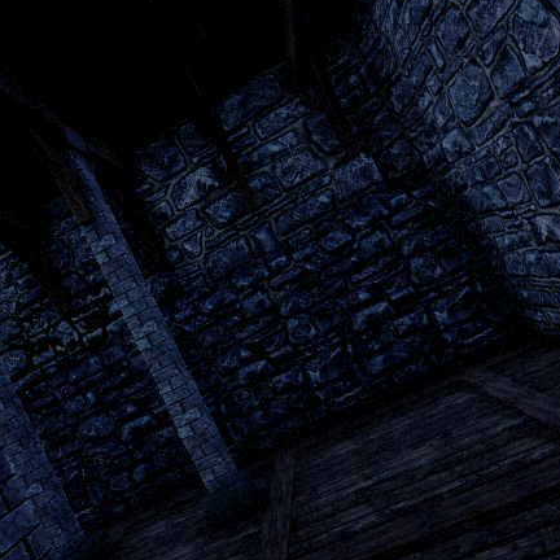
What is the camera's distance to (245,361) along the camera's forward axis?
23.1ft

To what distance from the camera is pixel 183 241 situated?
7627 millimetres

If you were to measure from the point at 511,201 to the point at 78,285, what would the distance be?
7.29m

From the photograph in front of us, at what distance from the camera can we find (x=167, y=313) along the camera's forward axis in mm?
7478

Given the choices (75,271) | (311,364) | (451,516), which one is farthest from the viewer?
(75,271)

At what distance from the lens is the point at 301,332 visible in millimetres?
6972

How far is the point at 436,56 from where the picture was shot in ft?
18.8

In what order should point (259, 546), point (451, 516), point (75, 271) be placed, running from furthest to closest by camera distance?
point (75, 271) > point (259, 546) > point (451, 516)

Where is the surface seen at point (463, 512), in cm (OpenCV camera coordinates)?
(141, 181, 320)

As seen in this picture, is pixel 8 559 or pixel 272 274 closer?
pixel 8 559

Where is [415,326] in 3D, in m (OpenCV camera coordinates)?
(2.15, 0.77, 6.84)

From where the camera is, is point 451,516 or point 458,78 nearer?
point 451,516

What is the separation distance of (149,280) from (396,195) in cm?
466

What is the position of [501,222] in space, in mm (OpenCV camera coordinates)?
(3018, -766, 6077)

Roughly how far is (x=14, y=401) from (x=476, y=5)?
7.25 m

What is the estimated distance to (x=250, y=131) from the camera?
762cm

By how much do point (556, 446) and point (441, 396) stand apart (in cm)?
228

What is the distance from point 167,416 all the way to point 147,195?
162 inches

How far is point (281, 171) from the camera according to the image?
7.56 m

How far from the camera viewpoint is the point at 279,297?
7081 millimetres

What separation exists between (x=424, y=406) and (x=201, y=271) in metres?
4.32

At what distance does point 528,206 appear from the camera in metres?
5.31

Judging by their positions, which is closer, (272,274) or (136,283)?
(136,283)
